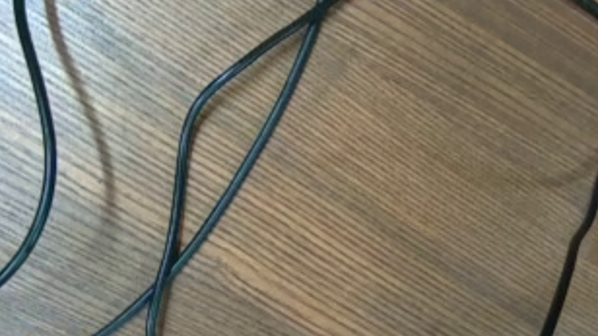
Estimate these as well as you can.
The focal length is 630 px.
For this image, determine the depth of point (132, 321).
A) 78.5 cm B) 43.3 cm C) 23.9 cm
C

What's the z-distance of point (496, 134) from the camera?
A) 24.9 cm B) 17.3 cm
A

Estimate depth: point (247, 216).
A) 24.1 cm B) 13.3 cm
A

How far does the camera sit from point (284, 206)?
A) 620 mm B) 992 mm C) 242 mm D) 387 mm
C

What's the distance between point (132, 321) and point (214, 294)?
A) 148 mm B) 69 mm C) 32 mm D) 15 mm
C

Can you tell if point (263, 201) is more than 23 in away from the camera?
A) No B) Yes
A

